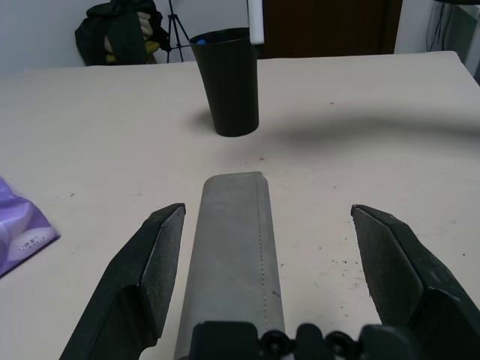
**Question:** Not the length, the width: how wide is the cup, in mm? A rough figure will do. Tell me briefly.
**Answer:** The real width of the cup is roughly 62 millimetres.

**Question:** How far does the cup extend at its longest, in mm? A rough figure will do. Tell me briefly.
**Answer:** The object referred to as the cup is roughly 135 millimetres long.

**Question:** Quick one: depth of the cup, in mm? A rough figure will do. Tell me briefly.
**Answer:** The cup is at a depth of 328 millimetres.

